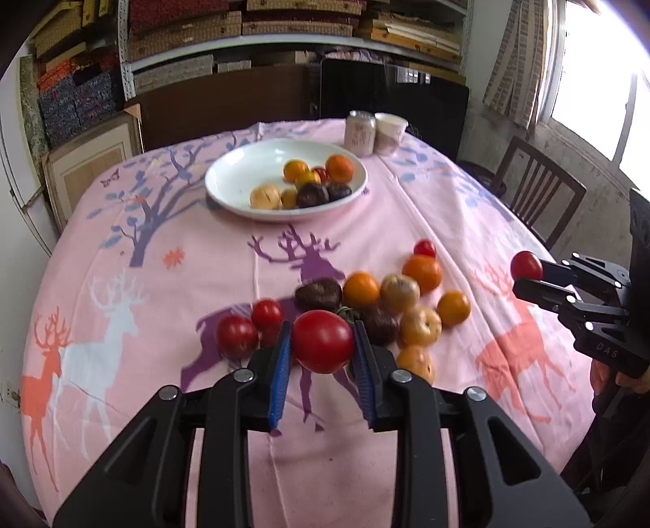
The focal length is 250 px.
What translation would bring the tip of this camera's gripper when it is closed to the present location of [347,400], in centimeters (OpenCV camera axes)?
(2.2, 7.7, 5.8)

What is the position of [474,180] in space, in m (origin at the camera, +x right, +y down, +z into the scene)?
(0.332, -0.190, 0.446)

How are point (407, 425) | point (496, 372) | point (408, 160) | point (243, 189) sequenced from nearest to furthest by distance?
point (407, 425)
point (496, 372)
point (243, 189)
point (408, 160)

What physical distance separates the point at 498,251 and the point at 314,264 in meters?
0.29

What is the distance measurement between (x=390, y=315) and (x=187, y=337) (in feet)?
0.66

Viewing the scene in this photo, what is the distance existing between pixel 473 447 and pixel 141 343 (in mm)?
275

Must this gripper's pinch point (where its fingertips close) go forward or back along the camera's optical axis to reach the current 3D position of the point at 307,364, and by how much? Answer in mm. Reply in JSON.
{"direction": "back", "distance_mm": 20}

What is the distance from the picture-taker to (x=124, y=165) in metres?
0.45

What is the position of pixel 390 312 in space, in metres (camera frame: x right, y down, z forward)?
(0.067, 0.043, 0.232)

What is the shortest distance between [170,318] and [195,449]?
14.5 cm

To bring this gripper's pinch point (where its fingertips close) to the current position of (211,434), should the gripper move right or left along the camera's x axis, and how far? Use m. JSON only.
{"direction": "left", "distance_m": 0.027}

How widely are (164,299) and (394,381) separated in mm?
255

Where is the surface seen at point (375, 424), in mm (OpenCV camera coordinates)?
(17, 48, 65)

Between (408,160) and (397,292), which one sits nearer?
(397,292)

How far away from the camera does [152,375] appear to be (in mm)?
181

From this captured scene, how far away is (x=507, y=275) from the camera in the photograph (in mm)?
293

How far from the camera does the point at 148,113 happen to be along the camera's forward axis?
2.532ft

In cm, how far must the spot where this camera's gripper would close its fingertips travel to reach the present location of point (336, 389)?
9.6

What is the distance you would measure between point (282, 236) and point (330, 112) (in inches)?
39.62

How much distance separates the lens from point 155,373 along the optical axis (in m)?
0.18

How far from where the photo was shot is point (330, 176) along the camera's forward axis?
379 millimetres

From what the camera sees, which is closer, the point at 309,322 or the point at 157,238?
the point at 309,322

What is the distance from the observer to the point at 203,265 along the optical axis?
0.886ft

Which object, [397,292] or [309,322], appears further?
[397,292]

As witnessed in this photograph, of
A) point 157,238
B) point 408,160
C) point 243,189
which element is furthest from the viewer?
point 408,160

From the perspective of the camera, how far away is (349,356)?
11.0 cm

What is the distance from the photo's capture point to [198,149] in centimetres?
47.8
